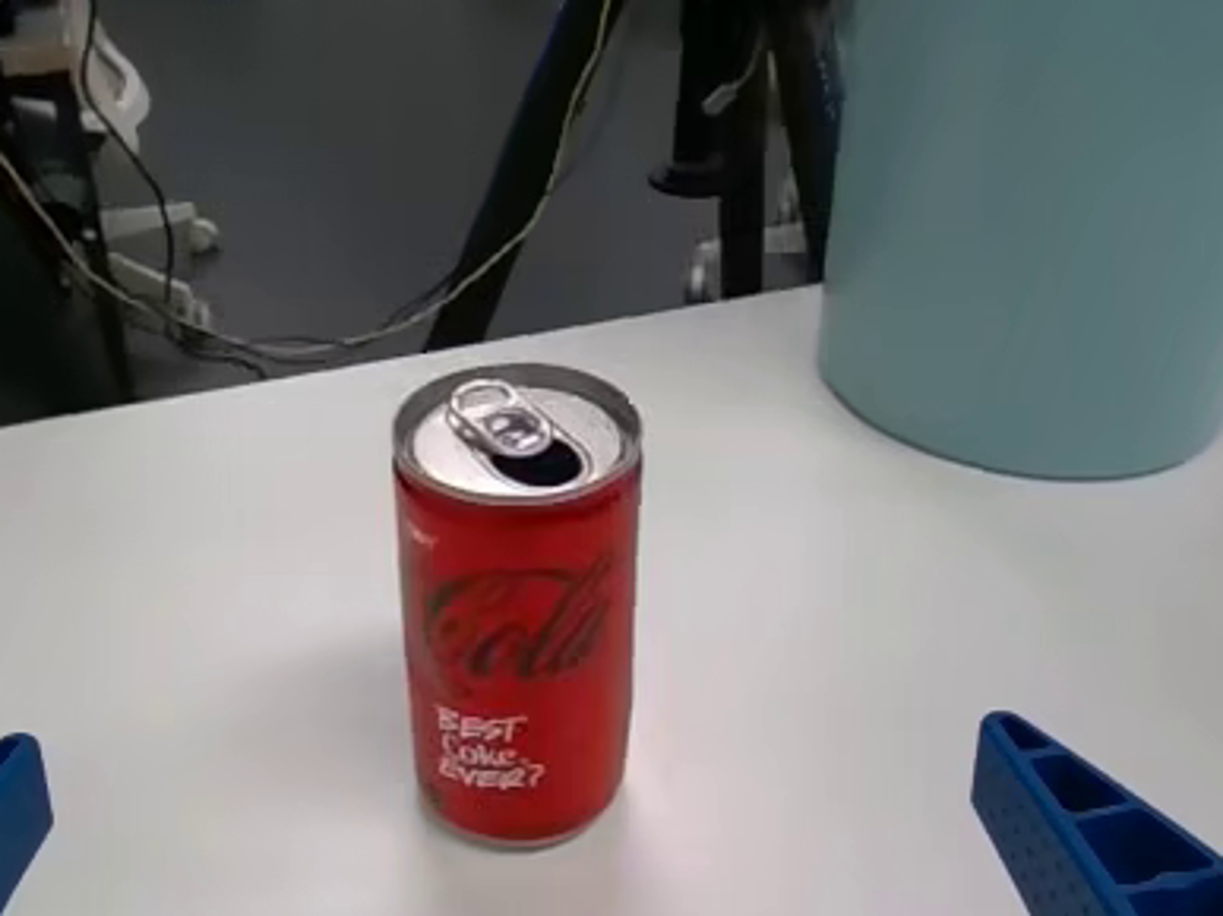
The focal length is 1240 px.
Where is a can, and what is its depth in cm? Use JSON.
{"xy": [519, 649], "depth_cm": 25.3}
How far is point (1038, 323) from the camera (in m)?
0.387
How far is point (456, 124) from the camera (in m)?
3.189
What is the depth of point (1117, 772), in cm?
29.7
